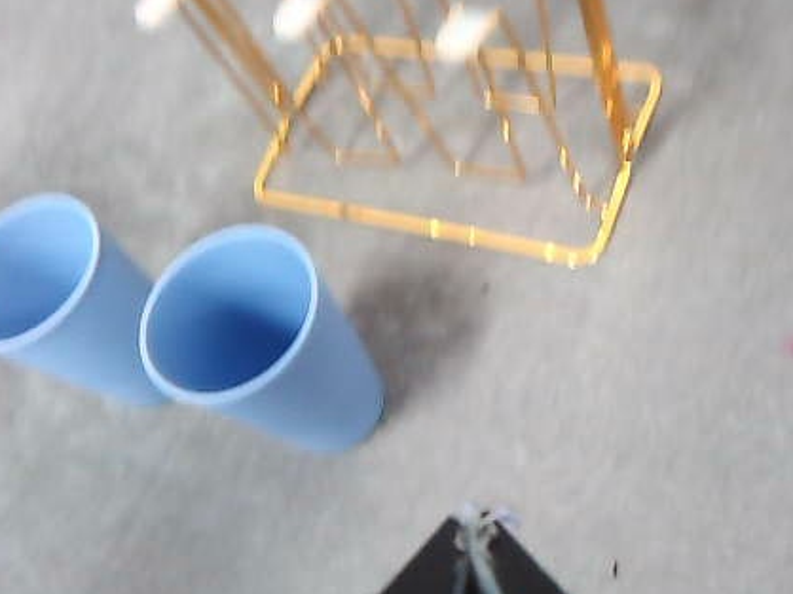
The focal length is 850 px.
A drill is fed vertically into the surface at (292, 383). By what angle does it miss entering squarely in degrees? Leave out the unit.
86
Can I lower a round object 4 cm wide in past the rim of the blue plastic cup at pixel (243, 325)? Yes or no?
Yes
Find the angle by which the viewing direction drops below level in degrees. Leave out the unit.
54
